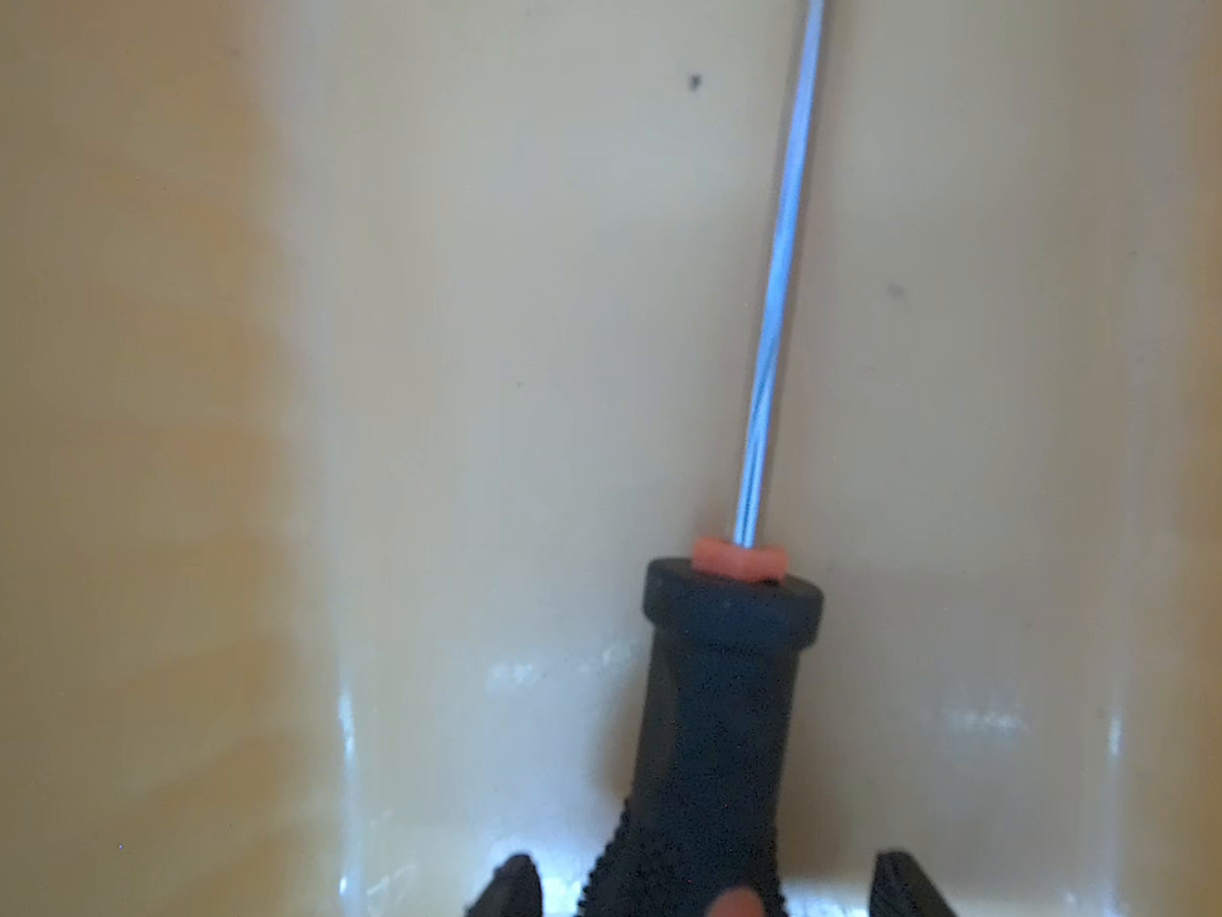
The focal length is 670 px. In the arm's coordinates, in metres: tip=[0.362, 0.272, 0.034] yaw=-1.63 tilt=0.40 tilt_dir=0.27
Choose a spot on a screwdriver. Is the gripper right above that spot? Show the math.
Screwdriver: pixel (736, 614)
Going straight down, the gripper lands at: (703, 878)
Error right in the picture ~ 0.004 m
Error up in the picture ~ 0.034 m
Picture right, in the arm's axes = (cos(yaw), sin(yaw)) = (cos(-1.63), sin(-1.63)) = (-0.059, -0.998)
Picture up, in the arm's axes = (-sin(yaw), cos(yaw)) = (0.998, -0.059)
Move = error right * picture right + error up * picture up = 0.004 * (-0.059, -0.998) + 0.034 * (0.998, -0.059) = (0.034, -0.006) m
Goal = tip + move = (0.362, 0.272) + (0.034, -0.006) = (0.396, 0.266) m
Length of the move = sqrt(0.034**2 + (-0.006)**2) = 0.035 m
Lined up (within 0.02 m)? 0.035 >= 0.02, so no
